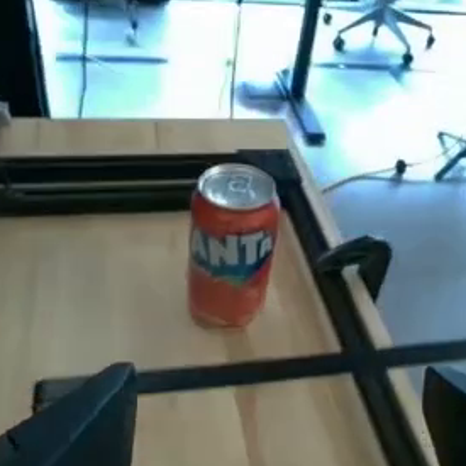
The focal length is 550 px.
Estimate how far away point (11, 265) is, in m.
0.480
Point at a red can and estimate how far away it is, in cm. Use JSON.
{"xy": [234, 200], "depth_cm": 37.7}
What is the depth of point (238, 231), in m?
0.378
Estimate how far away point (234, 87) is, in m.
2.643
